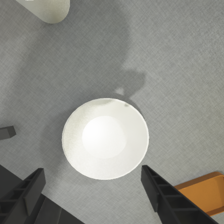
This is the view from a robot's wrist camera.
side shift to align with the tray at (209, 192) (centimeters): 25 to the right
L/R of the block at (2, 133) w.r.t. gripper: left
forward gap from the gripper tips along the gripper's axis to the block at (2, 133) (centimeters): 13
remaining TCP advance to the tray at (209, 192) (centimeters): 15
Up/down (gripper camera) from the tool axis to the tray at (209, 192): down
